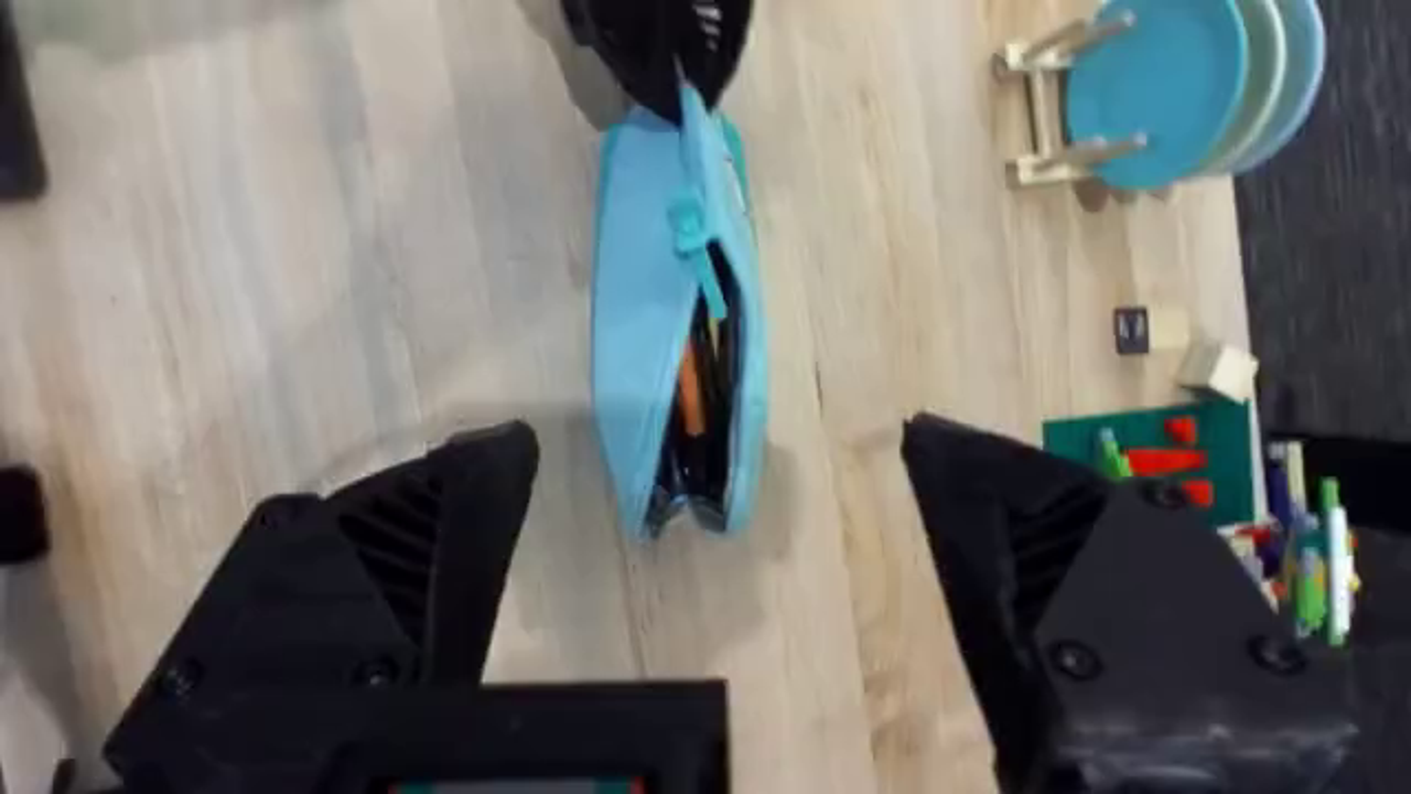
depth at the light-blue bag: 0.38 meters
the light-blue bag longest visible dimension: 0.19 meters
